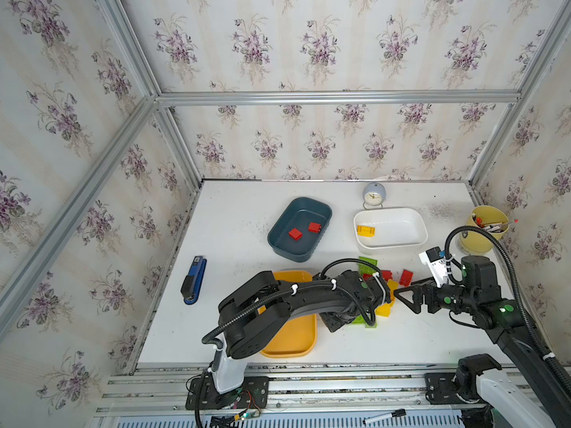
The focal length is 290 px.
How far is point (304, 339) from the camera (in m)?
0.827
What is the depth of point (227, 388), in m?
0.609
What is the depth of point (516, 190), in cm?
105.2
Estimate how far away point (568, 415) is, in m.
0.429
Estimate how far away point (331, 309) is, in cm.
58.3
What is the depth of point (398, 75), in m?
0.979
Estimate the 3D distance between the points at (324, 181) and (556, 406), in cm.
100.2
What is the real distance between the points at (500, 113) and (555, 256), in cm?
52.8
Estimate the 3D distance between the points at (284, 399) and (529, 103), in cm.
116.9
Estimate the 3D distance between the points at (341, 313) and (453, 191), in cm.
80.5
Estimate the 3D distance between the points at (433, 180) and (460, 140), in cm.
20.4
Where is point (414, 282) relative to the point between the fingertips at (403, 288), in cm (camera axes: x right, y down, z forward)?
3.8, -0.7, 2.8
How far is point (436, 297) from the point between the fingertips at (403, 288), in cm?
10.4
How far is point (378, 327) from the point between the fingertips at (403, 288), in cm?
17.1
